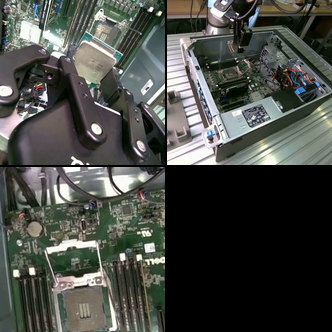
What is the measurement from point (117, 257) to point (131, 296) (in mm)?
54

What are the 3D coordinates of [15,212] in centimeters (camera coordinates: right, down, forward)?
(-8.9, -4.9, 35.5)

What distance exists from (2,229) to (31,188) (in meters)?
0.07

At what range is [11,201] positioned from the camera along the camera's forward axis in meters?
0.37

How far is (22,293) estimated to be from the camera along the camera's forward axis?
344 millimetres

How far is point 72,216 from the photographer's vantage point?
348 mm

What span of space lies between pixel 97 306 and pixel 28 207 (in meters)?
0.17

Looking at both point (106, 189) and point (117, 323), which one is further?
point (106, 189)

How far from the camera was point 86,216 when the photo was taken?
34.5cm

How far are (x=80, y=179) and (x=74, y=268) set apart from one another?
0.12 meters

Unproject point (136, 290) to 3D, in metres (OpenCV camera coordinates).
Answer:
(0.070, 0.053, 0.331)

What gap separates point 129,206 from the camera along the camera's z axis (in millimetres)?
340

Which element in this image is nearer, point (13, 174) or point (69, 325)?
point (69, 325)

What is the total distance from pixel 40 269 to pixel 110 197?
127 mm

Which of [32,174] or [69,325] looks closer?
[69,325]

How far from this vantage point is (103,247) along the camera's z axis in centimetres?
34.1

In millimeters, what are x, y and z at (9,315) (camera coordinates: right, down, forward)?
(-91, 82, 333)

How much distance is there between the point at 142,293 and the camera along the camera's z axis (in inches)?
12.93

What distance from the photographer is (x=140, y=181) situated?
353 millimetres

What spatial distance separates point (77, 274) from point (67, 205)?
3.60 inches

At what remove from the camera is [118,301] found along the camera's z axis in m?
0.33
